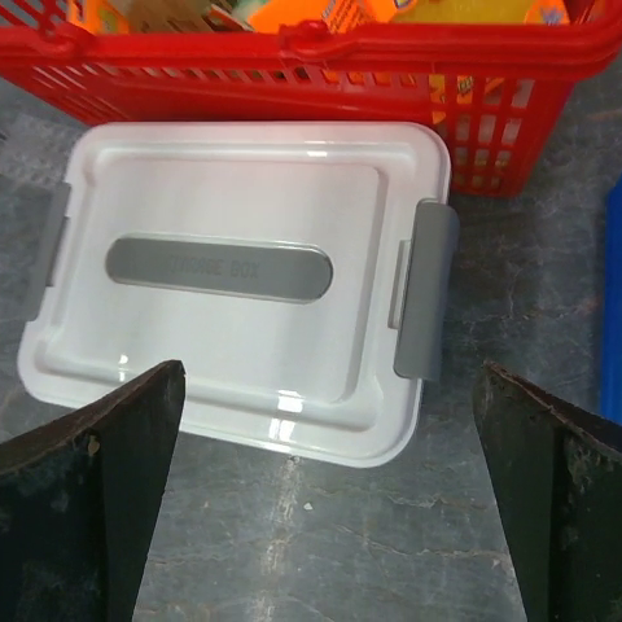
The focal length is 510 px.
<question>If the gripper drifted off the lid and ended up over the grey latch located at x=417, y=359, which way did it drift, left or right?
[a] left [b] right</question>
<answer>b</answer>
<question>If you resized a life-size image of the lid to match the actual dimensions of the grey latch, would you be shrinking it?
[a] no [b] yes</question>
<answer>b</answer>
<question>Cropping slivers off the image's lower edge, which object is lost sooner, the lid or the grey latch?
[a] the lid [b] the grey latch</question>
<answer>b</answer>
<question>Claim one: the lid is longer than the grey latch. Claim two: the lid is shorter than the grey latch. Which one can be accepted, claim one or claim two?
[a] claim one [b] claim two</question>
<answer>a</answer>
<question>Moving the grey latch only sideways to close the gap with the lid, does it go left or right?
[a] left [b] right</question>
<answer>a</answer>
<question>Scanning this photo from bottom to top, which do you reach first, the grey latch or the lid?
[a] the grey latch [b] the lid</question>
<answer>a</answer>
